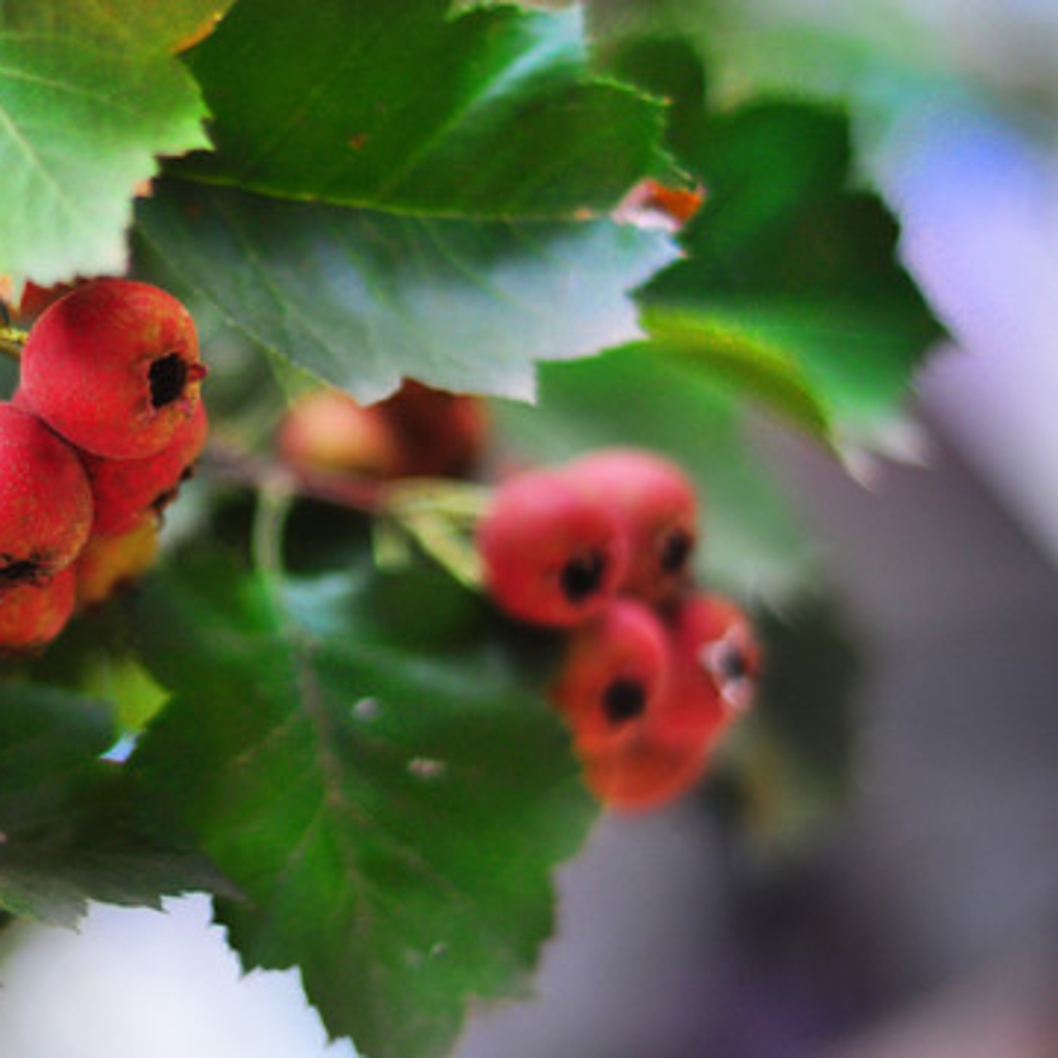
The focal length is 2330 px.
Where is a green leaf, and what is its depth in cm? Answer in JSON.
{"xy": [401, 289], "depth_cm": 20.4}
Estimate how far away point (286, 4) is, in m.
0.20
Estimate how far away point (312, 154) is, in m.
0.20
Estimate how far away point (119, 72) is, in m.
0.17
